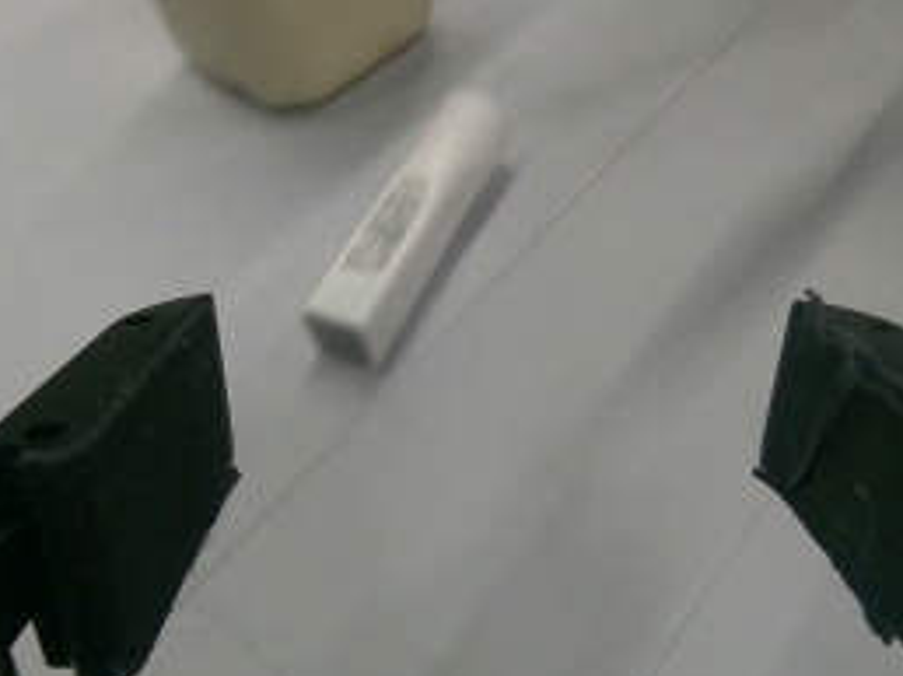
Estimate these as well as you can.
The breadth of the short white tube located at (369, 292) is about 2 cm.
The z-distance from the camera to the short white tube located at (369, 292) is 19 cm.
